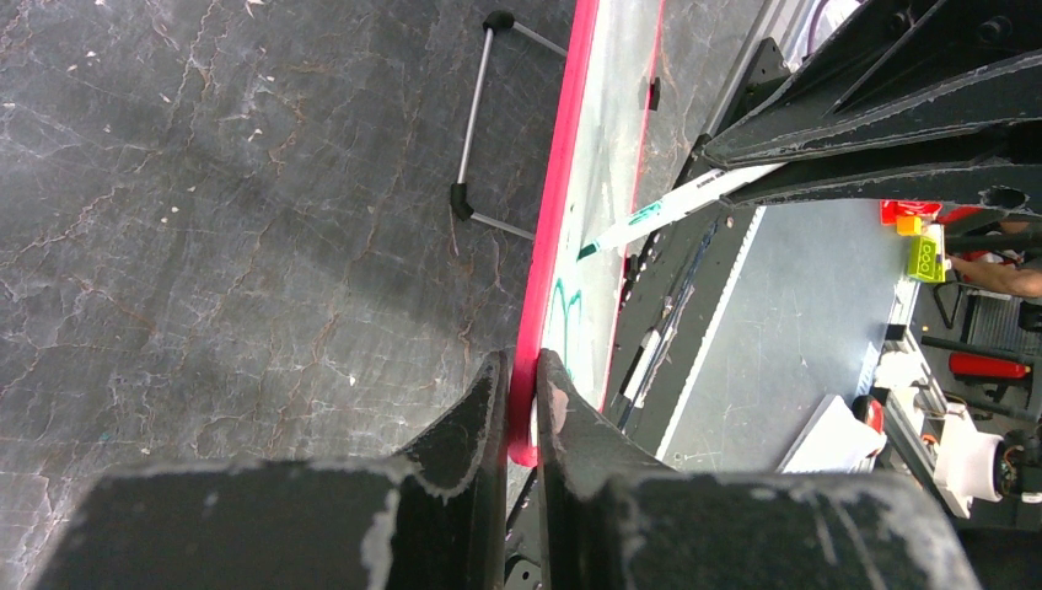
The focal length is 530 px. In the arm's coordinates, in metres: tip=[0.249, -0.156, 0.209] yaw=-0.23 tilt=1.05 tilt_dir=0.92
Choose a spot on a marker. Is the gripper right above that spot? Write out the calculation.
Marker: pixel (718, 183)
Where the gripper would land: (330, 338)
Error right in the image: about 0.070 m
Error up in the image: about 0.057 m
Image right, in the arm's axes = (cos(yaw), sin(yaw)) = (cos(-0.23), sin(-0.23)) = (0.974, -0.228)
Image up, in the arm's axes = (-sin(yaw), cos(yaw)) = (0.228, 0.974)
Move = error right * image right + error up * image up = 0.070 * (0.974, -0.228) + 0.057 * (0.228, 0.974) = (0.081, 0.040) m
Target = tip + move = (0.249, -0.156) + (0.081, 0.040) = (0.330, -0.116) m
Distance to move = sqrt(0.081^2 + 0.040^2) = 0.090 m
Lined up (within 0.02 m)? 0.090 >= 0.02, so no
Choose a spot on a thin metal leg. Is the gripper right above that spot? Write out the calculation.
Thin metal leg: pixel (522, 30)
Where the gripper would land: (330, 338)
Error right in the image: about 0.140 m
Error up in the image: about 0.229 m
Image right, in the arm's axes = (cos(yaw), sin(yaw)) = (cos(-0.23), sin(-0.23)) = (0.974, -0.228)
Image up, in the arm's axes = (-sin(yaw), cos(yaw)) = (0.228, 0.974)
Move = error right * image right + error up * image up = 0.140 * (0.974, -0.228) + 0.229 * (0.228, 0.974) = (0.189, 0.191) m
Target = tip + move = (0.249, -0.156) + (0.189, 0.191) = (0.438, 0.035) m
Distance to move = sqrt(0.189^2 + 0.191^2) = 0.269 m
Lined up (within 0.02 m)? 0.269 >= 0.02, so no
